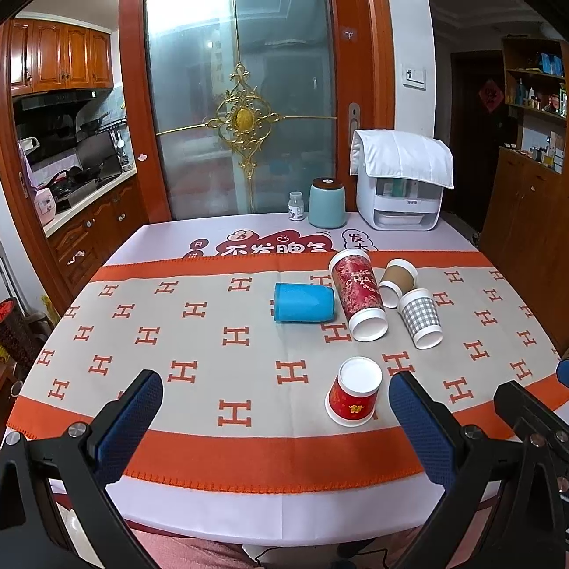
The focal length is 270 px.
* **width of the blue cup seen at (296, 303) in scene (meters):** 0.07
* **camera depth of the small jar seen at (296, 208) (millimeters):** 814
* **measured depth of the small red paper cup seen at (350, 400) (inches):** 12
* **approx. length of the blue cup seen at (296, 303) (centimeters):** 10
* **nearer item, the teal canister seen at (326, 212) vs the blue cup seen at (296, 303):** blue cup
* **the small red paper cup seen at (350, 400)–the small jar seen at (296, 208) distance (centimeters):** 66
